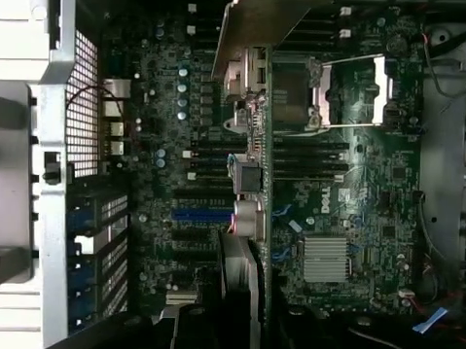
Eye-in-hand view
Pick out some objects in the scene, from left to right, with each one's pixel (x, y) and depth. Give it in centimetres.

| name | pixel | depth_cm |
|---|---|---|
| blue expansion slot | [187, 215] | 37.5 |
| black RAM slot | [283, 145] | 37.5 |
| black RAM slot | [291, 177] | 37.5 |
| black RAM slot | [292, 163] | 37.5 |
| black RAM slot | [308, 153] | 37.4 |
| black RAM slot | [316, 158] | 37.4 |
| black RAM slot | [318, 168] | 37.4 |
| silver heat sink | [325, 258] | 37.5 |
| green computer motherboard | [360, 185] | 37.7 |

